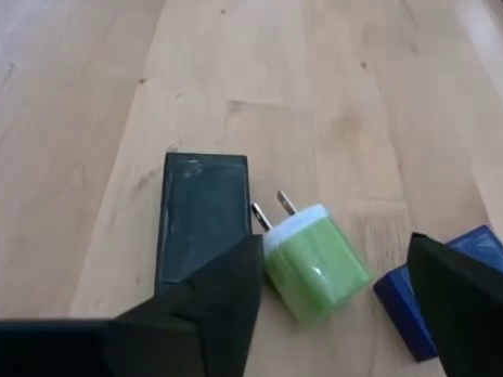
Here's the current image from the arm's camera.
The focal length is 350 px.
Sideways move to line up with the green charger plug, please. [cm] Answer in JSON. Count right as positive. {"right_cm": -0.5}
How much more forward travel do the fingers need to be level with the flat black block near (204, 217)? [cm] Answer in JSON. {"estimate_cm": 2.5}
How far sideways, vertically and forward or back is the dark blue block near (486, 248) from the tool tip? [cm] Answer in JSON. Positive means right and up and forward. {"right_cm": 7.0, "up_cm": -2.2, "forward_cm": 3.7}
